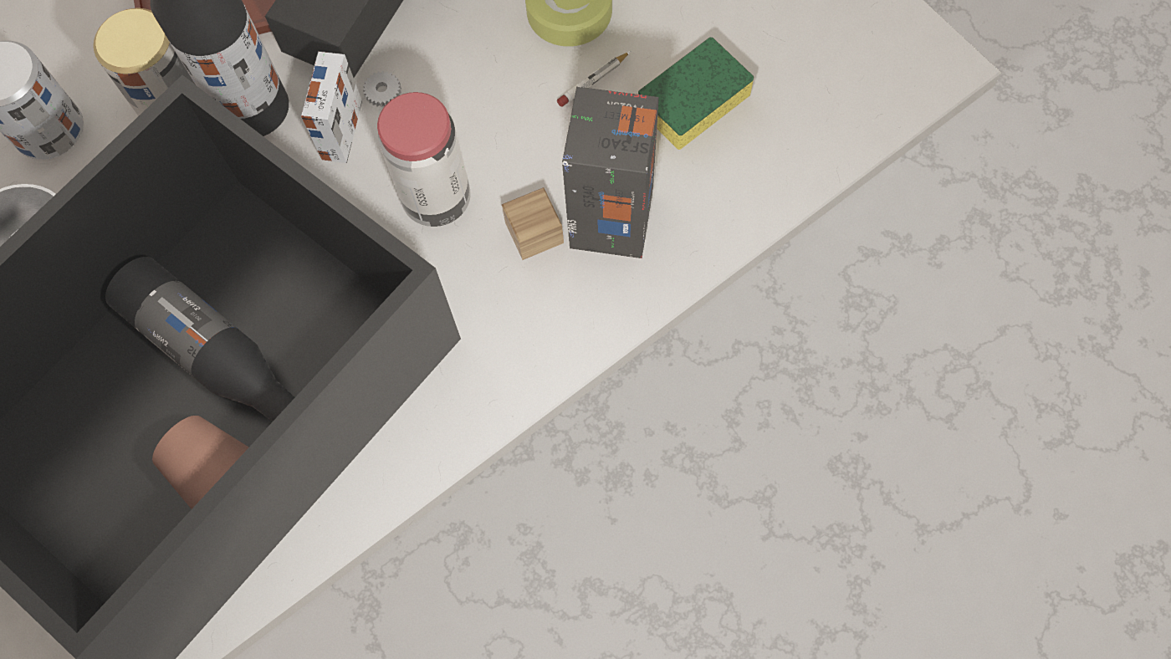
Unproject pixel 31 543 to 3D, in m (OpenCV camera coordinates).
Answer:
(-0.487, 0.188, 1.034)

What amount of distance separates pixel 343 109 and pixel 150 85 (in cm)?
18.6

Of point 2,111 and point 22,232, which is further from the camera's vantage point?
point 2,111

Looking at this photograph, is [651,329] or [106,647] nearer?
[106,647]

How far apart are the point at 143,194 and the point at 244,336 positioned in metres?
0.16

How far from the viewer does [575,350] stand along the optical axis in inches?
44.10

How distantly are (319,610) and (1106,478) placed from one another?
117.9cm

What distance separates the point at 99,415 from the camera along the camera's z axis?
1106mm

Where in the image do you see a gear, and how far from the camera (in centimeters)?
(379, 82), 122.2 centimeters

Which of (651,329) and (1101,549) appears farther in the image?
(1101,549)

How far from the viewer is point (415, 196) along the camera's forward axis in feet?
3.63

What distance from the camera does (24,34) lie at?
4.141 ft

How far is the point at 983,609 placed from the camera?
5.543 feet

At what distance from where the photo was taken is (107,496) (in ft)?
3.54

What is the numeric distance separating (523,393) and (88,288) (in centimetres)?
41.6

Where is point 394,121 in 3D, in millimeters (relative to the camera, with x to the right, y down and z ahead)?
(-170, -185, 1045)

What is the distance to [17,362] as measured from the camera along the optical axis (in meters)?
1.08

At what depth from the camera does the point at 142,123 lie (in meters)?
1.02
